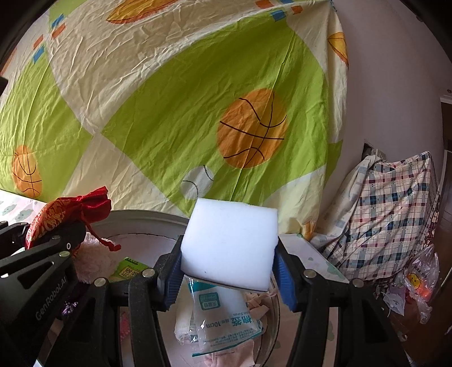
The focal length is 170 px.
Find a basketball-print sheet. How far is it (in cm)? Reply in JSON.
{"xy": [170, 103], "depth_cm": 26.4}
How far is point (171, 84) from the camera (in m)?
0.24
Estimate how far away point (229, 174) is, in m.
0.33
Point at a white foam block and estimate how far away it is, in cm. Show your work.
Pixel: (229, 241)
Edge pixels: (184, 235), (274, 251)
Span in the image = sqrt((274 - 184)^2 + (251 - 235)^2) = 91 px
Actual span ≈ 5.5 cm
Depth = focal length * actual span / span in the image = 170 * 5.5 / 91 = 10.3 cm
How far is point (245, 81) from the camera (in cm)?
27.5
